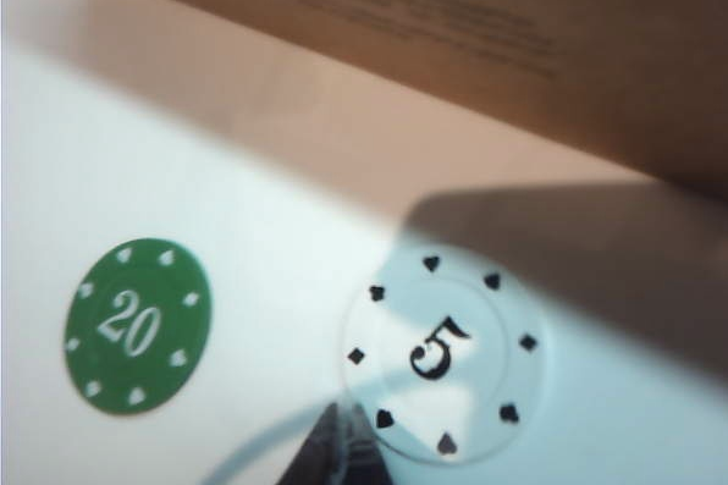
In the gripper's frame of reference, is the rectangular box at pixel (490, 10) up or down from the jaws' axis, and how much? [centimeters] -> Move 6.3 centimeters up.
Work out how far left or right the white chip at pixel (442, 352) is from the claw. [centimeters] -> Close to 1.7 centimeters right.
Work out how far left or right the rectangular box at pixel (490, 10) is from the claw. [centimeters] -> Close to 2.1 centimeters right.
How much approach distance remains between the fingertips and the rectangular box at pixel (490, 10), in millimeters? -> About 14 millimeters, forward only.
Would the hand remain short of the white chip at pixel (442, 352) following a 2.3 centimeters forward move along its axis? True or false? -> false
